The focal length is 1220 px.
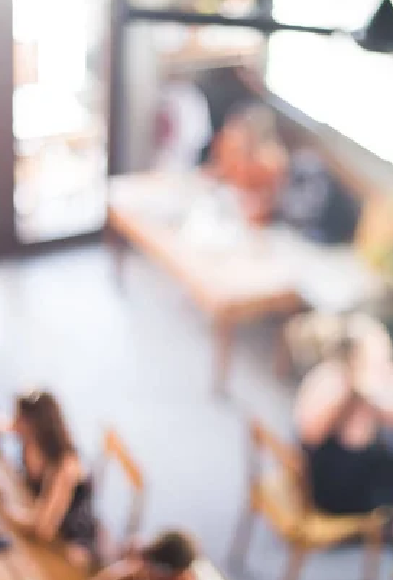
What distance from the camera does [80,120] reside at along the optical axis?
7.36m

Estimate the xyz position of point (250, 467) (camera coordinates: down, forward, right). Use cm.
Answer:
(75, 515, 23)

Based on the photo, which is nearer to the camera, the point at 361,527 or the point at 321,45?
the point at 361,527

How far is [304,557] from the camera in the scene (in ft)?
16.4

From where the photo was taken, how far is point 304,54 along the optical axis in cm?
728

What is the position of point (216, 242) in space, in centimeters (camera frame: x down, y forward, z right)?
(-25, 643, 10)

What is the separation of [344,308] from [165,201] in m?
1.23

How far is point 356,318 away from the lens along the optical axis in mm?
6162

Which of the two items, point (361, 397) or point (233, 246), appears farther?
point (233, 246)

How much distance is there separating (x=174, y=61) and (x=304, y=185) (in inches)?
47.6

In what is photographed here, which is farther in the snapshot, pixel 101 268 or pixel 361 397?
pixel 101 268

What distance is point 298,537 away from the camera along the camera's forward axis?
4.89 metres

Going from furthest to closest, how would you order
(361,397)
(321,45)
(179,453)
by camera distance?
(321,45) → (179,453) → (361,397)

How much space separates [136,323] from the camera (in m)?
6.75

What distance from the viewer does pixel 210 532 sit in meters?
5.34

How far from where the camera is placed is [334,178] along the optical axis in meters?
6.86

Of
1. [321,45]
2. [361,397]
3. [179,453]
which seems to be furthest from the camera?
[321,45]

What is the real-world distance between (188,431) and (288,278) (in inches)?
38.2

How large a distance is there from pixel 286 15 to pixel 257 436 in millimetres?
3444

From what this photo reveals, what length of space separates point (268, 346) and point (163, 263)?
0.79m

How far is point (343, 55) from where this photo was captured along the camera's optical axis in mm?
6981

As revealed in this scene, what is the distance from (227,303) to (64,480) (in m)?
1.96

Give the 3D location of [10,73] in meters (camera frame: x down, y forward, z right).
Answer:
(-1.18, 6.71, -1.01)
